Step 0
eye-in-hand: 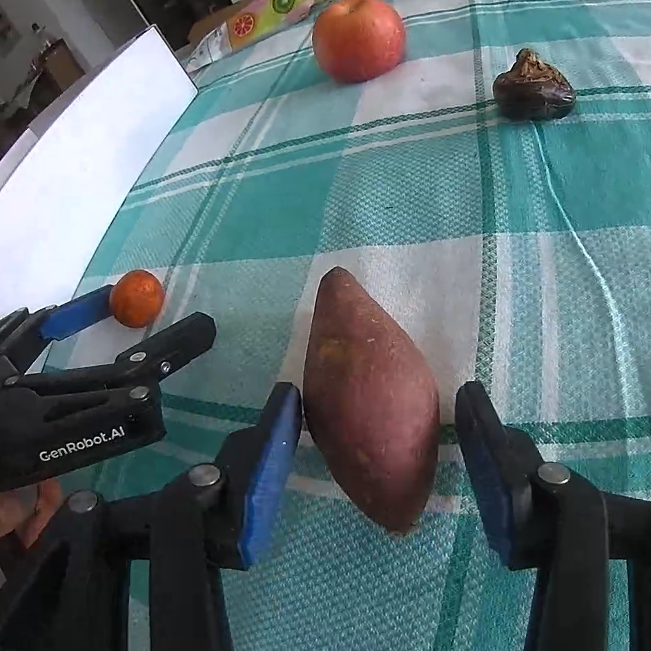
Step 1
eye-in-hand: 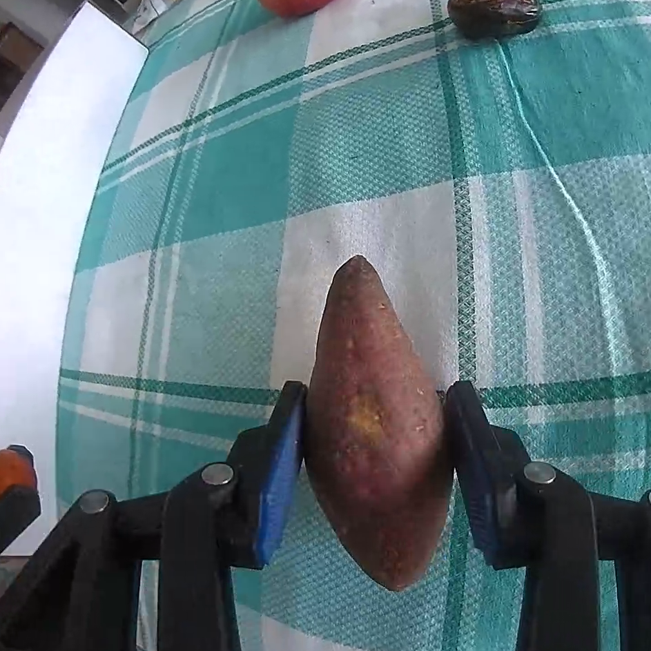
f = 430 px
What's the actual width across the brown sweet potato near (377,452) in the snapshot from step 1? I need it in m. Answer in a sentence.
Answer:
To fit around the brown sweet potato near (377,452) in the snapshot from step 1, the fingers should spread 0.034 m.
